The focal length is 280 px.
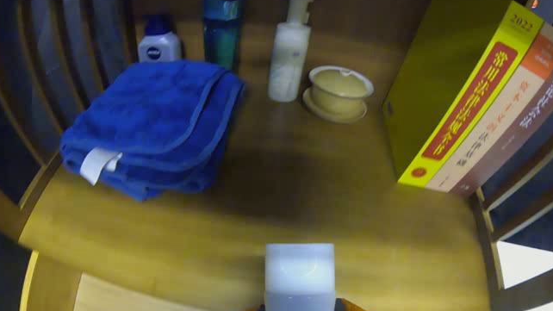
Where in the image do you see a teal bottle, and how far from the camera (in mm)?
(221, 27), 372 mm

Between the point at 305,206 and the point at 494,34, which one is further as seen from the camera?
the point at 305,206

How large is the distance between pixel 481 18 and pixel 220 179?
37.6cm

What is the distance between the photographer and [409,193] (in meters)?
0.370

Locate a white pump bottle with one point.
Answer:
[288,53]

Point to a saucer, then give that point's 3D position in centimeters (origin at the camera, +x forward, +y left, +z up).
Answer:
(333, 118), at (42.6, -8.6, 6.7)

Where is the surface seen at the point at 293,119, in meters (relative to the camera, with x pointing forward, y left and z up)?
(0.425, -0.025, 0.064)

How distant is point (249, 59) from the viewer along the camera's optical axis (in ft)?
1.478

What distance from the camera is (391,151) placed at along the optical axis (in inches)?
16.12

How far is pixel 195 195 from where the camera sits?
0.347m

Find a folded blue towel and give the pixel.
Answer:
(152,127)

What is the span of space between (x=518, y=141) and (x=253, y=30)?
410mm

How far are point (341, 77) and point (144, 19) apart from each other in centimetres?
35.4

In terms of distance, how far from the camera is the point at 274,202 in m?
0.349

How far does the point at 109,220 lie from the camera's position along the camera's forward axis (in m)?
0.314

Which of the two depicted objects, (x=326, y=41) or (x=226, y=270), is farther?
(x=326, y=41)

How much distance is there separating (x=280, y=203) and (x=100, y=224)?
24.4cm

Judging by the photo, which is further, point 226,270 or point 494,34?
point 226,270

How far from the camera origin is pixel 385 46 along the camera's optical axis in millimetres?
384

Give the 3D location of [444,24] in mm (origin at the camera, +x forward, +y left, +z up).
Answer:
(269, -197, 199)

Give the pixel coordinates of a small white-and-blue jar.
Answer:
(158, 40)

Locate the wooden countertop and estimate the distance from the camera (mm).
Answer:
[276,221], 334 mm

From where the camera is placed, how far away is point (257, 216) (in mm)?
337
